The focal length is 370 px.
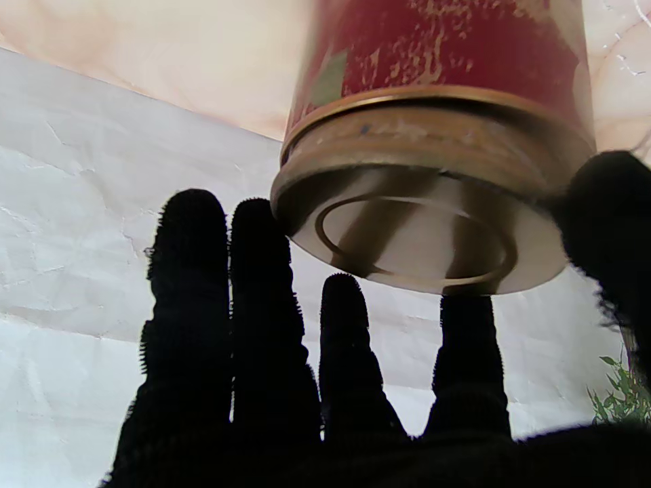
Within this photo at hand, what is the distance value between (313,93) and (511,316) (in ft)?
1.570

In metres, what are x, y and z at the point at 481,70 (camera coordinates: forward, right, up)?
(0.075, 0.032, 0.036)

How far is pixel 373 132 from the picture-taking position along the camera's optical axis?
75mm

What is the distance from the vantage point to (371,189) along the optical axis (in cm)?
8.2

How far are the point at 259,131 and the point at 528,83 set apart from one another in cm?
31.8

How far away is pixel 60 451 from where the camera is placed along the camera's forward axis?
0.264m

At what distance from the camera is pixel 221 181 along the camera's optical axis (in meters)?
0.395

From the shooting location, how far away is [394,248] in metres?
0.105

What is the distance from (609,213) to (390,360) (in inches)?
14.84

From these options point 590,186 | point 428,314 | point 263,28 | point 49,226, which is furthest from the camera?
point 428,314

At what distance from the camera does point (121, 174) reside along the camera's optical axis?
0.350 metres

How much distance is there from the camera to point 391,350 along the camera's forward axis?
41.9cm

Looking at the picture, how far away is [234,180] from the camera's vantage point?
0.402m

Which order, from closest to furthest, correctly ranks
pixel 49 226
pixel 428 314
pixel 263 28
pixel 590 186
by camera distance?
pixel 590 186 < pixel 263 28 < pixel 49 226 < pixel 428 314

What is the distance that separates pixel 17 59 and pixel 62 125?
0.060m

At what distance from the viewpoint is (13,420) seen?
260 mm

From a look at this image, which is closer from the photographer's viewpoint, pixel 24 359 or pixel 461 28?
pixel 461 28

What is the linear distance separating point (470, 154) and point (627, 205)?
27 mm

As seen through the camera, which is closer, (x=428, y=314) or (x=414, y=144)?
(x=414, y=144)

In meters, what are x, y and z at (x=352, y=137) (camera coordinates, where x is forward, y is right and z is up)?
(0.077, 0.006, 0.022)

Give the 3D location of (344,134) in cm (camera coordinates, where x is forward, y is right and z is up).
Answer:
(7.9, 0.4, 2.3)

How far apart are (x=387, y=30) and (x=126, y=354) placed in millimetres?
312

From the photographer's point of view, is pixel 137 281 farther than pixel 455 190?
Yes
